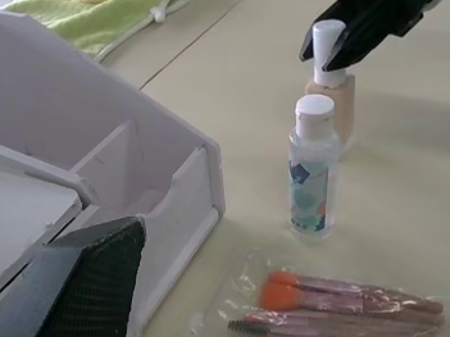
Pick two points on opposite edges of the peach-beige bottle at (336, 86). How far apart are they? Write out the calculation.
True size ≈ 3.8 cm
Edge pixels: (307, 86), (354, 86)
Apparent size = 354 - 307 = 47 px
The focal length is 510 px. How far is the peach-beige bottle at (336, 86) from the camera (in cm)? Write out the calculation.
Distance = focal length × true size / apparent size = 510 × 3.8 / 47 = 41.2 cm
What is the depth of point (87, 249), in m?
0.077
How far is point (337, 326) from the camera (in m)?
0.291
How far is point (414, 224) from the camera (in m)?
0.354
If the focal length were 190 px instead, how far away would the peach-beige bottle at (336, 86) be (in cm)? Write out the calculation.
Distance = focal length × true size / apparent size = 190 × 3.8 / 47 = 15.4 cm
